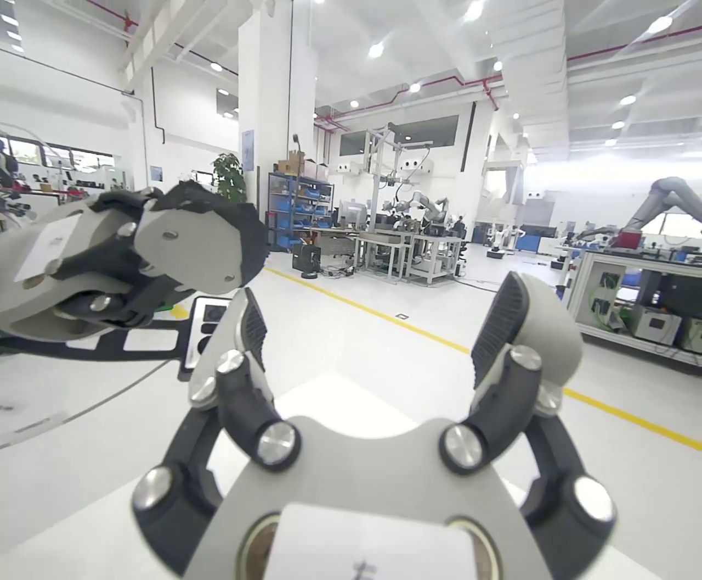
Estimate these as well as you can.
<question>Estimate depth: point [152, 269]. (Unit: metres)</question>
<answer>about 0.12 m</answer>
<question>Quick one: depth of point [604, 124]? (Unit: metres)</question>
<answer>about 5.60 m</answer>
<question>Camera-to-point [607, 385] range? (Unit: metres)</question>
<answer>about 1.78 m</answer>
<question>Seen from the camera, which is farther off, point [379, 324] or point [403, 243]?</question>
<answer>point [403, 243]</answer>
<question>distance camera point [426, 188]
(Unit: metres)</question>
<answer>about 6.82 m</answer>
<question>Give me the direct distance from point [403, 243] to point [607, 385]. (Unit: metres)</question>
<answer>about 2.92 m</answer>
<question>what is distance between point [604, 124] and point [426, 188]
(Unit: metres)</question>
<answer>about 4.13 m</answer>
